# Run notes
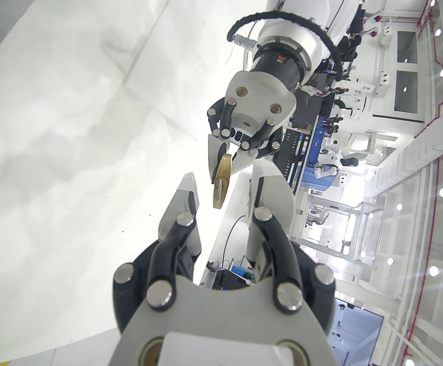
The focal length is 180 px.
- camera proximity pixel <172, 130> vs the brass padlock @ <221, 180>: The brass padlock @ <221, 180>
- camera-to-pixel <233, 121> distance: 186 mm
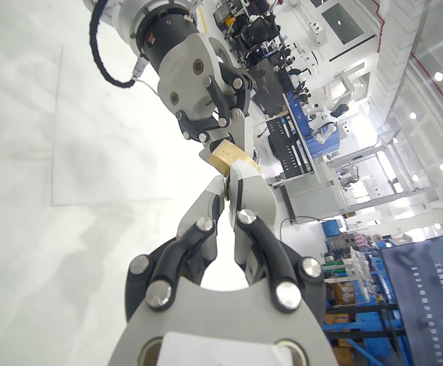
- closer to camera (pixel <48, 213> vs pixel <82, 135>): Pixel <48, 213>
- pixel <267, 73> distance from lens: 3856 mm
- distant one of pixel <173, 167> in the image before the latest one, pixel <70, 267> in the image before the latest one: Pixel <173, 167> in the image before the latest one
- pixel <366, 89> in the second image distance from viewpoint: 4992 mm
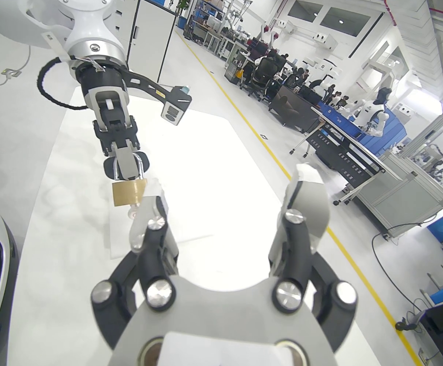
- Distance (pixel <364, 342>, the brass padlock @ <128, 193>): 571 mm
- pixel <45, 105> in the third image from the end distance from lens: 172 mm
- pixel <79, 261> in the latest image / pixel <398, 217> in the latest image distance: 3302 mm
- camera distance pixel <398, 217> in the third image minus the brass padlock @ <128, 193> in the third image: 2026 mm
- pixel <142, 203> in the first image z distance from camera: 320 mm
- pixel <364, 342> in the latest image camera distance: 361 mm
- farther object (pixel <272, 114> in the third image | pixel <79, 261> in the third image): Pixel <272, 114> in the third image
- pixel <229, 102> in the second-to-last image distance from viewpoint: 143 mm
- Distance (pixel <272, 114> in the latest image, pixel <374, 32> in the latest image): 3497 mm
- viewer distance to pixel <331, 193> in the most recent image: 2634 mm
